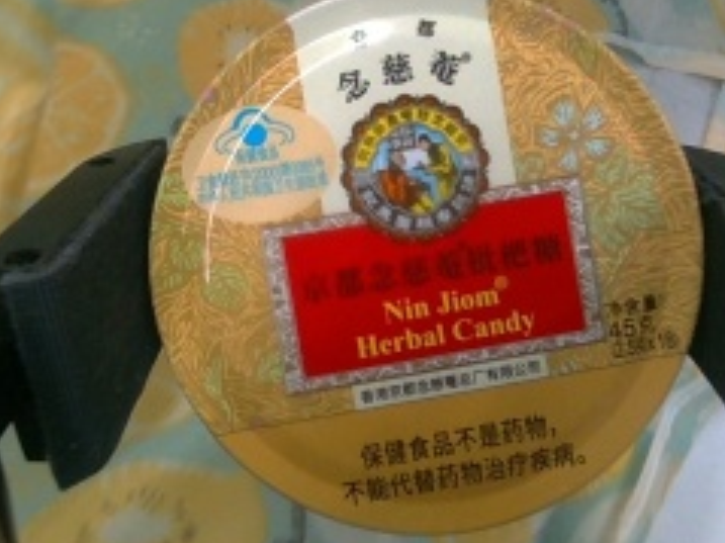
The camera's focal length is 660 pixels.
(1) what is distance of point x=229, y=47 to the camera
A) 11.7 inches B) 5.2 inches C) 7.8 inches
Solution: C
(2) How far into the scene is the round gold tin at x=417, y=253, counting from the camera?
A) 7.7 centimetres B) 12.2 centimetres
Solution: A
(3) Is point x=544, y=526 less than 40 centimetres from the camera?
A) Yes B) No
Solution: A
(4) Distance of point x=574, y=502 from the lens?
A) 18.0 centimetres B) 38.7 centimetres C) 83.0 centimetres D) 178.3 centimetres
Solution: A
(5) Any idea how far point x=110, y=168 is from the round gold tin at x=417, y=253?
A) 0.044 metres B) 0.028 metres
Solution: A
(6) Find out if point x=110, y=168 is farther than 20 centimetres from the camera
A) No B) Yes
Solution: A
